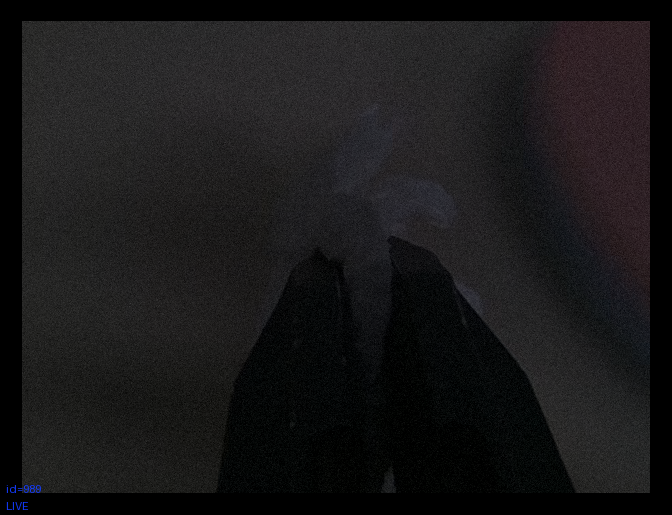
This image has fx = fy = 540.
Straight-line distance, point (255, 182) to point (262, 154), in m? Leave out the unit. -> 0.011
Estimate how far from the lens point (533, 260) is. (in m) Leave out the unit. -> 0.142
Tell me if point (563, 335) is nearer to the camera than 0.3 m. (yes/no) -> yes
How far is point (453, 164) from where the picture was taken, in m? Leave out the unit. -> 0.159
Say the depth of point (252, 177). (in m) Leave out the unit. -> 0.145
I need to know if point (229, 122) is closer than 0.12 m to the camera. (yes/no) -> no
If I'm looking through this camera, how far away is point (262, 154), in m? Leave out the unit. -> 0.151
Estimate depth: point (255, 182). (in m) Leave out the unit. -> 0.144
